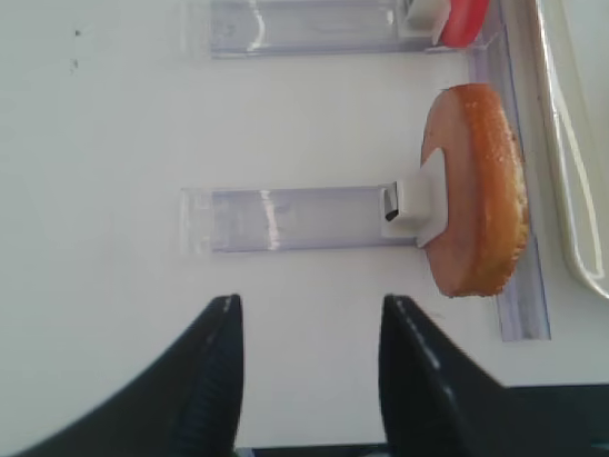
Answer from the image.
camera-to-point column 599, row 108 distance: 31.0 centimeters
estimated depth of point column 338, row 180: 30.0 centimeters
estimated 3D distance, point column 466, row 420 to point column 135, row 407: 4.4 centimeters
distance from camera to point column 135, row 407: 7.6 centimeters
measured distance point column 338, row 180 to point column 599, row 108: 15.6 centimeters
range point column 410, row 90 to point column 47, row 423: 25.8 centimeters
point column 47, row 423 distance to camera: 27.8 centimeters
